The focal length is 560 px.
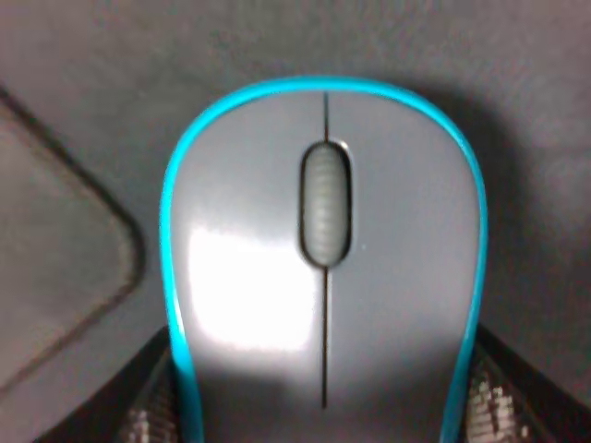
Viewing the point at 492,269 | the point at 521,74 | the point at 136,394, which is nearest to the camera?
the point at 136,394

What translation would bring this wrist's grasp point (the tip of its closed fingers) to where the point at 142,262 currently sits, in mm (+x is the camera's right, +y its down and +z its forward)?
(-46, -19, 39)

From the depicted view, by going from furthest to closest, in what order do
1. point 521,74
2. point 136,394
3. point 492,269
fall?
point 492,269
point 521,74
point 136,394

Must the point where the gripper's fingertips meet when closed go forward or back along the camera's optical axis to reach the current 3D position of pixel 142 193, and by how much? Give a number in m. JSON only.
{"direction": "forward", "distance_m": 0.032}

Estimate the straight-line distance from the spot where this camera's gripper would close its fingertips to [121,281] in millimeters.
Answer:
68

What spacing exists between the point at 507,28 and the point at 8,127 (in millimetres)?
126

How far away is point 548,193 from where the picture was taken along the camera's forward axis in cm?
15.3

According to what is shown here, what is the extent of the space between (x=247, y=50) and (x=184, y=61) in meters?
0.016

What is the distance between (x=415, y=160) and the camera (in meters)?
0.099

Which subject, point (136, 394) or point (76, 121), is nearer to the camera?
point (136, 394)

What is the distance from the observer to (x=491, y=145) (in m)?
0.149

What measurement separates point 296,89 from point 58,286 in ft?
0.328

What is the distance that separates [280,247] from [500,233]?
86 mm

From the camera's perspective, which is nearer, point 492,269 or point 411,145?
point 411,145

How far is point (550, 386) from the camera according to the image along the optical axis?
0.090m

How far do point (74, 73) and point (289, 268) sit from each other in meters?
0.084

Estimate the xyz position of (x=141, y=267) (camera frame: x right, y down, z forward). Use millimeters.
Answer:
(-44, 13, 160)

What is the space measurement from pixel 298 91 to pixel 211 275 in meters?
0.036

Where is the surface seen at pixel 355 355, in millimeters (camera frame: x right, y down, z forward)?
(10, 22, 95)

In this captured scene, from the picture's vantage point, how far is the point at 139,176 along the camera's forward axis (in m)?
0.151

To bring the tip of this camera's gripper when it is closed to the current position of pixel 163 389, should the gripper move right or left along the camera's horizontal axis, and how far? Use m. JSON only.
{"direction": "left", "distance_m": 0.026}

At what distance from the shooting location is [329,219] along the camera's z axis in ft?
0.310

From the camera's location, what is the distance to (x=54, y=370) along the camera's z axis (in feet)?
0.569

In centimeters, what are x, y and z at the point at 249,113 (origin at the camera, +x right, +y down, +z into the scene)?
(-0.9, -2.0, 10.1)

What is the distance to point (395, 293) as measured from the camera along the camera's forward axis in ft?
0.313

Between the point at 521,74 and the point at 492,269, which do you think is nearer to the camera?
the point at 521,74

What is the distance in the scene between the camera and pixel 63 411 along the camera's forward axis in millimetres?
179
